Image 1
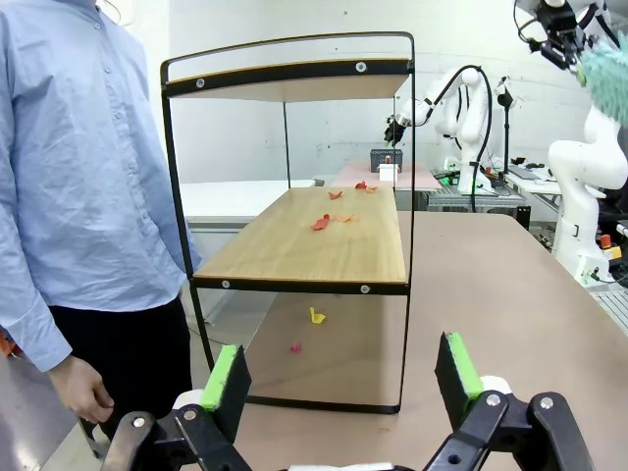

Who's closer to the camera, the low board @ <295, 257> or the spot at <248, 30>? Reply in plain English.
Going with the low board @ <295, 257>.

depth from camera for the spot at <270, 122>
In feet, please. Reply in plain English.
It's 11.2 ft away.

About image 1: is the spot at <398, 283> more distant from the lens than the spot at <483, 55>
no

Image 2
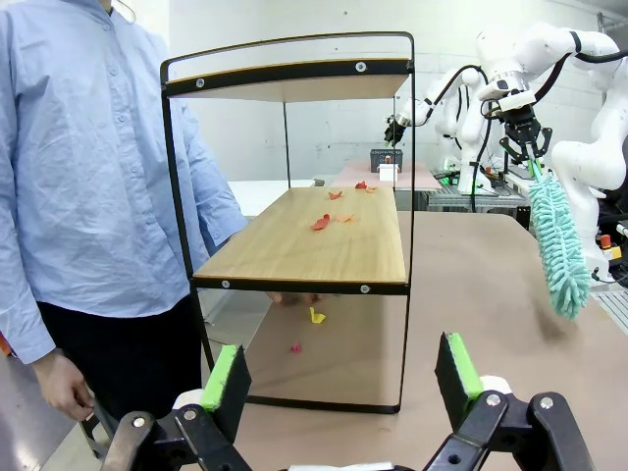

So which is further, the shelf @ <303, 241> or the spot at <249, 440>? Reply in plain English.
The shelf @ <303, 241>.

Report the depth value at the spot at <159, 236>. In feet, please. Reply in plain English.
Roughly 1.8 ft from the viewpoint.

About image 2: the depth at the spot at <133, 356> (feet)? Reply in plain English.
About 1.8 ft from the camera.

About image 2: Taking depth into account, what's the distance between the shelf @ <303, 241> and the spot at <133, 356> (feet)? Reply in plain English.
Around 1.3 ft.

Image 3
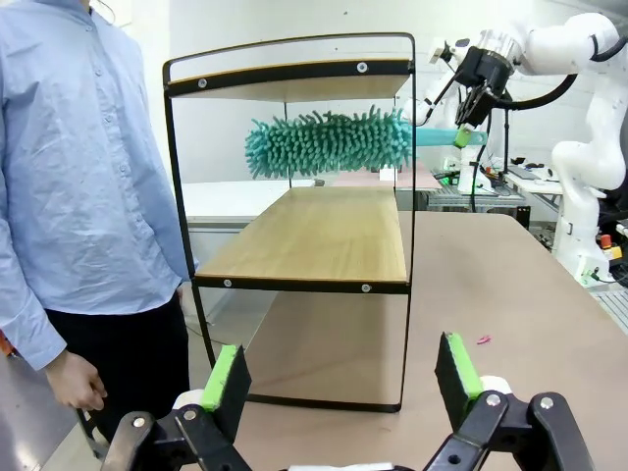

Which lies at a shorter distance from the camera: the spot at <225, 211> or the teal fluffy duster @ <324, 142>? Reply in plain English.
The teal fluffy duster @ <324, 142>.

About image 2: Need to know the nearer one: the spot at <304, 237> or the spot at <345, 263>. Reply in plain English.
Closer: the spot at <345, 263>

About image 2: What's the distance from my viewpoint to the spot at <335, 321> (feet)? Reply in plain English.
The depth is 1.8 ft.

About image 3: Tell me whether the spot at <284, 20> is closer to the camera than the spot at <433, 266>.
no

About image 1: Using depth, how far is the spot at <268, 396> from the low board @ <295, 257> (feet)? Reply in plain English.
About 0.6 ft, straight-line.

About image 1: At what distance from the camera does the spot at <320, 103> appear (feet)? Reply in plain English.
About 11.2 ft from the camera.

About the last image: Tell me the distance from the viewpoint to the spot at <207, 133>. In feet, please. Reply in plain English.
Estimated at 7.2 ft.

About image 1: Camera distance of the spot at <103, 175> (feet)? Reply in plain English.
1.5 ft.

